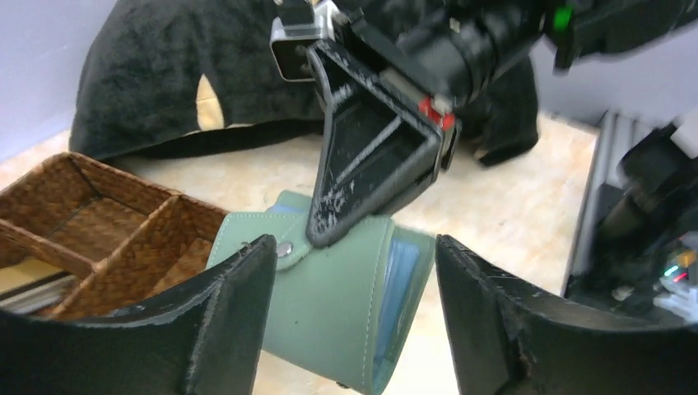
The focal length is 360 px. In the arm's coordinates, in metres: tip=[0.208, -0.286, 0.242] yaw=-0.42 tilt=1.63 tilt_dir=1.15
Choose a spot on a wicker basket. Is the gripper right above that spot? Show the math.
Wicker basket: pixel (114, 228)
Where the gripper would land: (354, 266)
Gap right in the image ≈ -0.278 m
Gap up in the image ≈ 0.172 m
Image right, in the arm's axes = (cos(yaw), sin(yaw)) = (cos(-0.42), sin(-0.42)) = (0.913, -0.408)
Image up, in the arm's axes = (-sin(yaw), cos(yaw)) = (0.408, 0.913)
Move = gap right · image right + gap up · image up = -0.278 · (0.913, -0.408) + 0.172 · (0.408, 0.913) = (-0.184, 0.270) m
New position = tip + move = (0.208, -0.286) + (-0.184, 0.270) = (0.024, -0.016) m
Length of the move = √((-0.184)² + 0.270²) = 0.327 m
Lined up (within 0.02 m)? 0.327 ≥ 0.02, so no
